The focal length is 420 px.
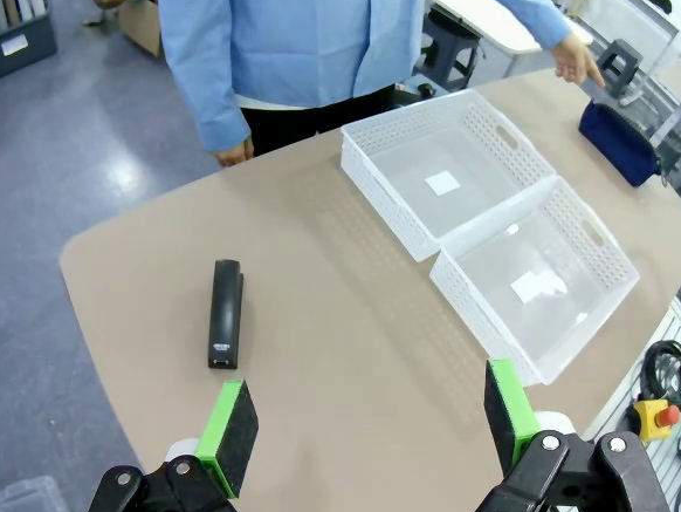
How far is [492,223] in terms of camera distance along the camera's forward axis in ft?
1.868

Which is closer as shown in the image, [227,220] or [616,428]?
[227,220]

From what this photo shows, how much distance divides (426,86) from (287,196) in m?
1.163

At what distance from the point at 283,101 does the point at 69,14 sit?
2877 millimetres

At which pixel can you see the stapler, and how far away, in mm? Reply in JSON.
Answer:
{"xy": [226, 315], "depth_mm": 437}

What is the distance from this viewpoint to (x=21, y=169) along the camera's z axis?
1.568 m

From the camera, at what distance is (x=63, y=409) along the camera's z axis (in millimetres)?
1129

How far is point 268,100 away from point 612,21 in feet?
13.038

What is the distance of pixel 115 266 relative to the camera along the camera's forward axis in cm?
48.7

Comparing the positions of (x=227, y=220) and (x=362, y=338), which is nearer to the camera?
(x=362, y=338)

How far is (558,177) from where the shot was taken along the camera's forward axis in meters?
0.614

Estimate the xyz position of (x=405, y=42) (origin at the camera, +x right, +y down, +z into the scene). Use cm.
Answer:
(11.8, -38.7, 70.0)

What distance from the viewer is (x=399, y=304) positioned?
0.536 meters

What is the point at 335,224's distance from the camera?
57.8cm

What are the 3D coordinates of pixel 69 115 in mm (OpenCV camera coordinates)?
(-1377, -721, 1775)

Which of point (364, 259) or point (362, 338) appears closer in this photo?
point (362, 338)

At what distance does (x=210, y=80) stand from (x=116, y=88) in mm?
1805

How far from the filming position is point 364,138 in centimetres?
60.9
